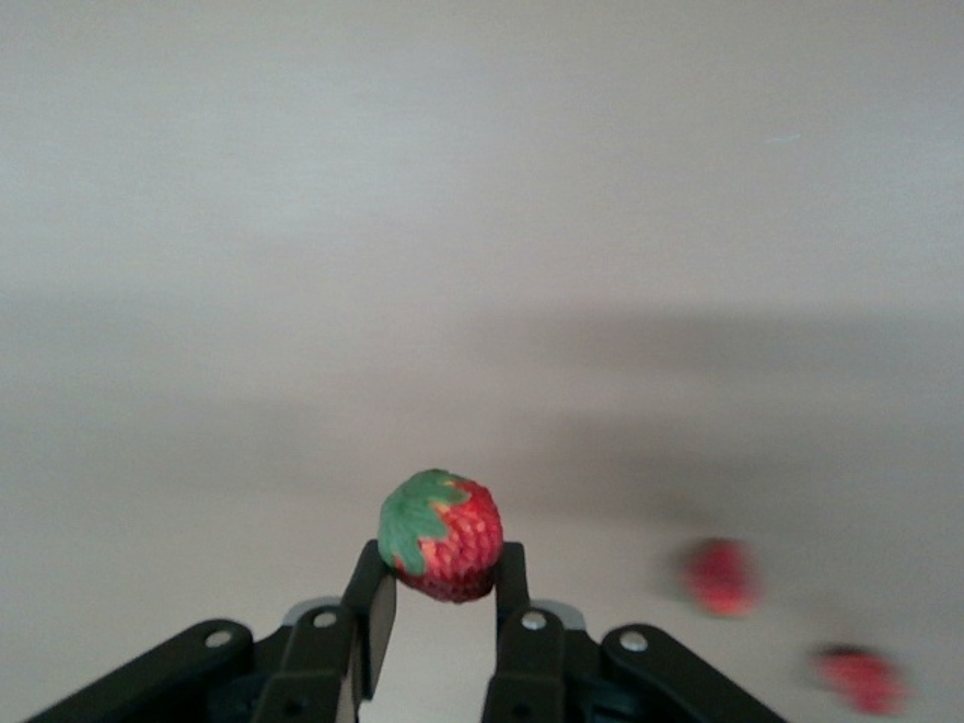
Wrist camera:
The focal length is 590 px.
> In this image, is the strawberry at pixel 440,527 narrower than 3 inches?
yep
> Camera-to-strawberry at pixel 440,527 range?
6 inches
